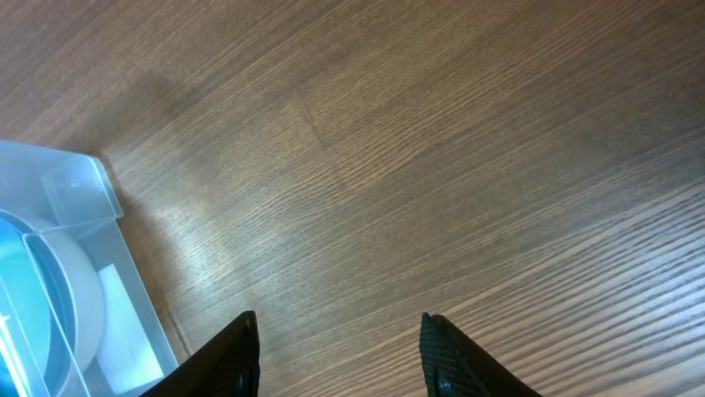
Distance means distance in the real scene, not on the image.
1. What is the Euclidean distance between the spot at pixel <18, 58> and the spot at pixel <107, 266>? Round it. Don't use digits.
Twenty-four centimetres.
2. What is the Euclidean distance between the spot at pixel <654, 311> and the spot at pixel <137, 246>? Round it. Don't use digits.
Forty-four centimetres.
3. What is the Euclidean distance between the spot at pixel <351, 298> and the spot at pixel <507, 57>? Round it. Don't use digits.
Twenty-three centimetres.
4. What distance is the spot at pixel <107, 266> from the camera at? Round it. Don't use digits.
Thirty-three centimetres.
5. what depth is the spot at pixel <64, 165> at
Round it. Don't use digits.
Thirty-four centimetres.
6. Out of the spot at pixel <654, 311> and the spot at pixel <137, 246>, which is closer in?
The spot at pixel <654, 311>.
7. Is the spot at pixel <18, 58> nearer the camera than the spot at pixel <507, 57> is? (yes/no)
No.
